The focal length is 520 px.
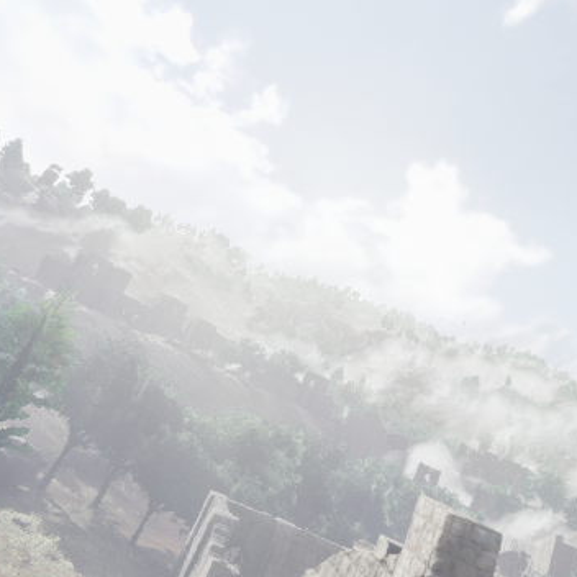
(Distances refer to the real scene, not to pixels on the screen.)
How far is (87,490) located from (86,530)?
1264 cm

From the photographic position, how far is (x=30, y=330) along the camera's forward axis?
32.0 m

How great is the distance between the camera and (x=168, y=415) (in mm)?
47983

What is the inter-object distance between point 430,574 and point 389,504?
183 ft

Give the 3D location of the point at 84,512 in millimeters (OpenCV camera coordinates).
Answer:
(-15017, 16883, 46568)

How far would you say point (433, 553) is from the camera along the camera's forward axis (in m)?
10.1

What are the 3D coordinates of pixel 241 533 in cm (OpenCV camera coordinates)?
(-250, 1590, 3810)

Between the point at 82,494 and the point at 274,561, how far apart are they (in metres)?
22.1

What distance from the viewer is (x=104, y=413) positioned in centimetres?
4679

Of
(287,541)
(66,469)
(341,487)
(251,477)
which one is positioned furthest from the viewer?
(341,487)

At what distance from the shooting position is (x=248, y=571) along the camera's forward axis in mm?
37859

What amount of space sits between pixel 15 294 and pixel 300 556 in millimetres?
34923

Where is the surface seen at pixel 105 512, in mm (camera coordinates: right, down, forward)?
(-14541, 18363, 50292)

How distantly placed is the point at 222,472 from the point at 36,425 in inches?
1165

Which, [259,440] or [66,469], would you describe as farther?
[66,469]

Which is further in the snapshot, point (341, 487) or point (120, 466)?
point (341, 487)

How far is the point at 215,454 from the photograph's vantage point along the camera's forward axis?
4946cm

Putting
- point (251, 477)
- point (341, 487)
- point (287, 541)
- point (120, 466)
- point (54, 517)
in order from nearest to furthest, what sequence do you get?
point (287, 541)
point (54, 517)
point (251, 477)
point (120, 466)
point (341, 487)

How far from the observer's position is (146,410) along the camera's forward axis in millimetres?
47583

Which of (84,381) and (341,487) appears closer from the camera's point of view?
(84,381)

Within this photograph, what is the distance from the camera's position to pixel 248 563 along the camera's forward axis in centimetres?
3793

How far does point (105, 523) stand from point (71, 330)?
66.4 feet

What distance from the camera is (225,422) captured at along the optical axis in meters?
50.0
